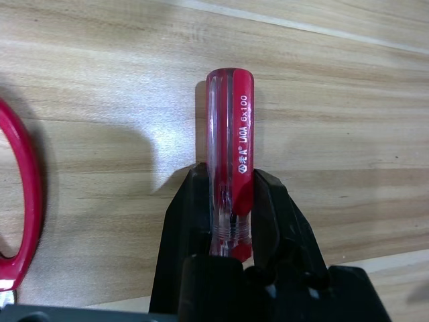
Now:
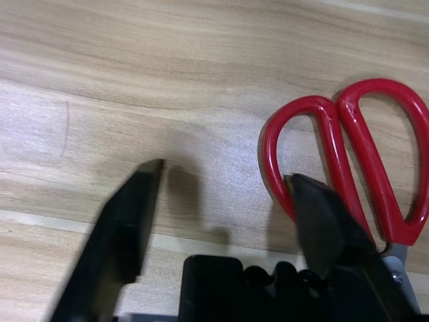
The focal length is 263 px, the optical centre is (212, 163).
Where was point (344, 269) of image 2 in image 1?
on the gripper
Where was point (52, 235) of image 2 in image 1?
out of view
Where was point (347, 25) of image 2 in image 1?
out of view
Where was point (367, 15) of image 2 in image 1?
out of view
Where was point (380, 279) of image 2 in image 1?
on the gripper
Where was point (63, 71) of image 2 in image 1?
out of view
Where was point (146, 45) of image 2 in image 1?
out of view
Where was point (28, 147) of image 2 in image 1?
out of view
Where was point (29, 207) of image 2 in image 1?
out of view
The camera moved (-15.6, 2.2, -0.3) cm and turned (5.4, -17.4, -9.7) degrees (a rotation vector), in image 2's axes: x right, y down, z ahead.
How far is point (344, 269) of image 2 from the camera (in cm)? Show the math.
Same point in image 1: it moves with the camera, so can't triangulate
Depth ≈ 7.5 cm
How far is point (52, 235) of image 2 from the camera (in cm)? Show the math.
Same point in image 1: out of view, so can't triangulate
Depth ≈ 12.2 cm
